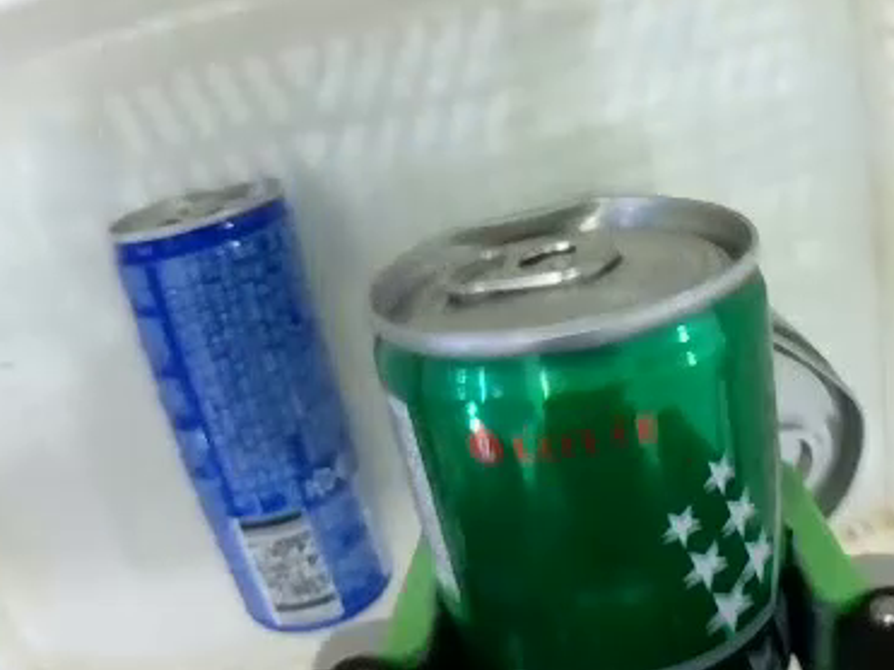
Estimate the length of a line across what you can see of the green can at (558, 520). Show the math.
Actual size ≈ 4.7 cm
Edges: (426, 542), (778, 485)
Size in pixels = sqrt((778 - 426)^2 + (542 - 485)^2) = 357 px
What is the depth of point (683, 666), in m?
0.106
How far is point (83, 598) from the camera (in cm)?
28.4
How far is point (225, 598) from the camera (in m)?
0.295
